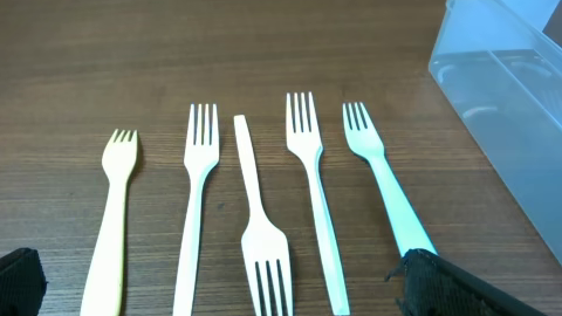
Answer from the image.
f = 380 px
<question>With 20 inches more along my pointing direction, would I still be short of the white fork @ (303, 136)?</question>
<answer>no</answer>
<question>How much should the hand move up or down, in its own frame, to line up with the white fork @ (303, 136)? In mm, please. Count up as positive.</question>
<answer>-63</answer>
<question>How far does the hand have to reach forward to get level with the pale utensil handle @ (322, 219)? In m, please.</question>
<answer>0.130</answer>
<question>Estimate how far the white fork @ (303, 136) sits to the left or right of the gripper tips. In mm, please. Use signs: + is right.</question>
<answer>62</answer>
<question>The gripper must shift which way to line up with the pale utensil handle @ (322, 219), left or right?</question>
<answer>right</answer>
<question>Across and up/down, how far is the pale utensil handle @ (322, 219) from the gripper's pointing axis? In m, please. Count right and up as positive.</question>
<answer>(0.064, -0.089)</answer>
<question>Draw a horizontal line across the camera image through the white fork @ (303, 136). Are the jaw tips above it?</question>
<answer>no</answer>
